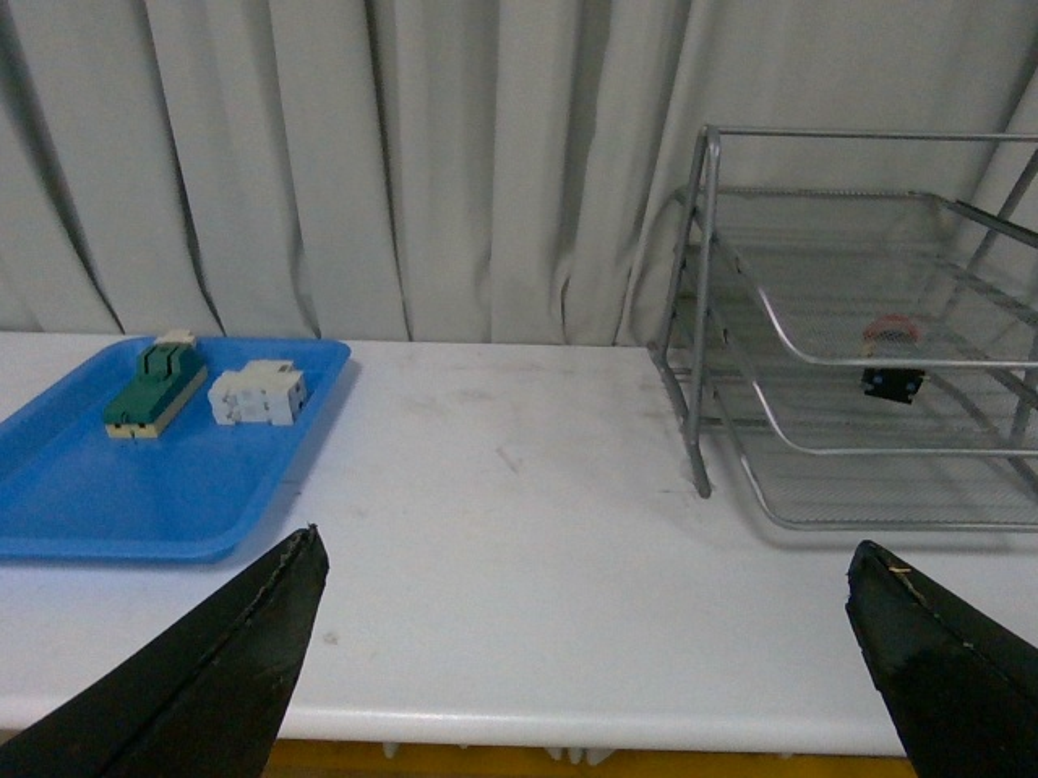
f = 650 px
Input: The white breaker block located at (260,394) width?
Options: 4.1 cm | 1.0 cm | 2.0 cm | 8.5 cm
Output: 8.5 cm
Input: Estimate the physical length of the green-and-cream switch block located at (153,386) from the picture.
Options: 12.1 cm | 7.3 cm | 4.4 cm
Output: 12.1 cm
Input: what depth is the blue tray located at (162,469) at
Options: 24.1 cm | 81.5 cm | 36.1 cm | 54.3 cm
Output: 54.3 cm
